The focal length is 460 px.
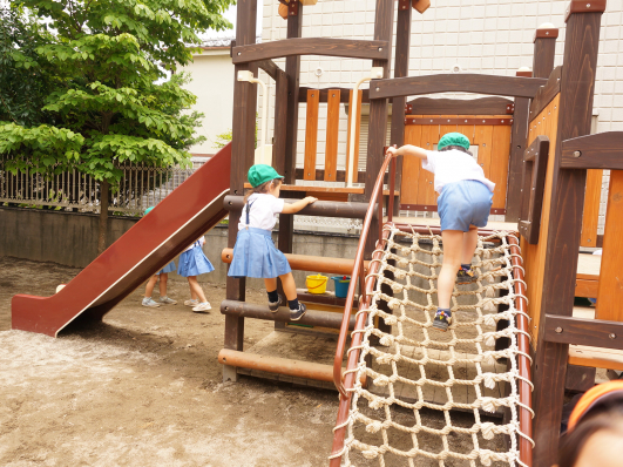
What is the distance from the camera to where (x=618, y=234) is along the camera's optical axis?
2.12m

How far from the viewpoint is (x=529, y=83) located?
342 cm

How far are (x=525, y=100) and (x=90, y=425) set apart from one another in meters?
4.53

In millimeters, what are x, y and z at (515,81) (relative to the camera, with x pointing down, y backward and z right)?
(-1131, -3408, 1520)

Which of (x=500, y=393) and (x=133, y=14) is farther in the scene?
(x=133, y=14)

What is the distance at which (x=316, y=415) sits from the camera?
12.2 feet

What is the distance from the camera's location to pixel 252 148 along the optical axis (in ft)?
13.9

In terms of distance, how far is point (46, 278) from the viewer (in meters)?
8.44

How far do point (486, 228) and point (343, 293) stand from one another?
200 centimetres

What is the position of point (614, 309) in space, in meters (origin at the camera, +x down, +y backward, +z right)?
(0.36, -2.17, 1.45)

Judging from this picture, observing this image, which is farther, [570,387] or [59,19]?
[59,19]

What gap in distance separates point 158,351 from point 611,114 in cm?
764

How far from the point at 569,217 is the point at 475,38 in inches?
266

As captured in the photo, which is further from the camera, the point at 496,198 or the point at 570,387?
the point at 496,198

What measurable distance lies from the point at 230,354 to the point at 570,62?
338 cm

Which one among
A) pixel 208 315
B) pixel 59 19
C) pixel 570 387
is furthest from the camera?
pixel 59 19

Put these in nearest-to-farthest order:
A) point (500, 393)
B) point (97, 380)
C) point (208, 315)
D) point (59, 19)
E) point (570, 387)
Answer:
1. point (570, 387)
2. point (500, 393)
3. point (97, 380)
4. point (208, 315)
5. point (59, 19)

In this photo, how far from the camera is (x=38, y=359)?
15.2 feet

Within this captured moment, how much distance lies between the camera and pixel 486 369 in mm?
3951

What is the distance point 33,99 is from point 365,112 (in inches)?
233

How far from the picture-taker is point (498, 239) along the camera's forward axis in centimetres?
360

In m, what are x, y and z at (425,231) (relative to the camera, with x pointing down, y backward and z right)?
(-0.01, -3.77, 0.93)

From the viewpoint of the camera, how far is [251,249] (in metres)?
3.80
